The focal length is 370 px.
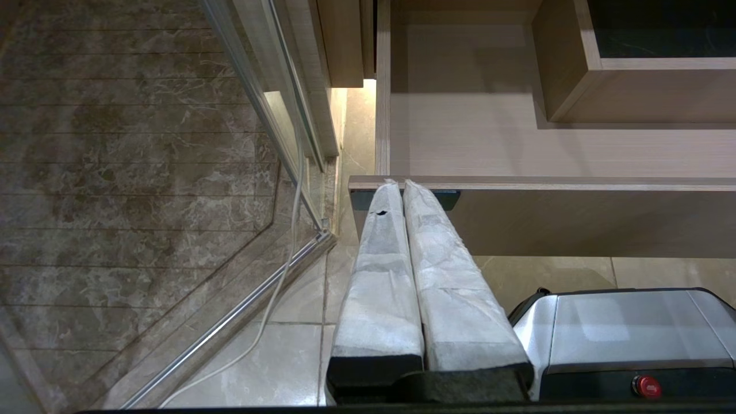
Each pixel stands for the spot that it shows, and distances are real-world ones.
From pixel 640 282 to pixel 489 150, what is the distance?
468 mm

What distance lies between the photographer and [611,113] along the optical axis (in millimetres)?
558

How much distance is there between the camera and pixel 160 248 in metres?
0.771

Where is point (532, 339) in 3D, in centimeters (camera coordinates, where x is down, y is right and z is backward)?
(16.3, 21.9, -49.4)

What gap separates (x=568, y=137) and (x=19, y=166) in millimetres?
1127

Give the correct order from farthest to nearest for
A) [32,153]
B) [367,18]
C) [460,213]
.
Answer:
[32,153]
[367,18]
[460,213]

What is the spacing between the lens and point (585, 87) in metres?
0.504

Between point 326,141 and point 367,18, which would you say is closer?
point 367,18

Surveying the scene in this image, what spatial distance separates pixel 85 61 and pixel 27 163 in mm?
295

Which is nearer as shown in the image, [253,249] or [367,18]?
[367,18]

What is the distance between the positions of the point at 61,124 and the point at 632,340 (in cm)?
120.4

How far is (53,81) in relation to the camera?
0.946 m

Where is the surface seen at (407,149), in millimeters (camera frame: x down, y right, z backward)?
(-100, 65, -576)

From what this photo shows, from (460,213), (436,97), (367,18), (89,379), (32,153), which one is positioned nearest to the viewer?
(460,213)

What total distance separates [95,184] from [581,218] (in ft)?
3.054

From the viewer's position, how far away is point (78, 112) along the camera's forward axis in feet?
2.978

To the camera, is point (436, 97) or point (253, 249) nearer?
point (436, 97)

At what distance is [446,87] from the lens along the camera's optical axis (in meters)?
0.609

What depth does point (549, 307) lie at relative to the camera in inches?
19.91

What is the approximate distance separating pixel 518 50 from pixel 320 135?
1.240 feet

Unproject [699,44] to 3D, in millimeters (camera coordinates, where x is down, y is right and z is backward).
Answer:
(-310, 607, -681)

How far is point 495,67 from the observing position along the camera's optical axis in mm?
620

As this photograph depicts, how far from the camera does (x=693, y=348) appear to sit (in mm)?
487
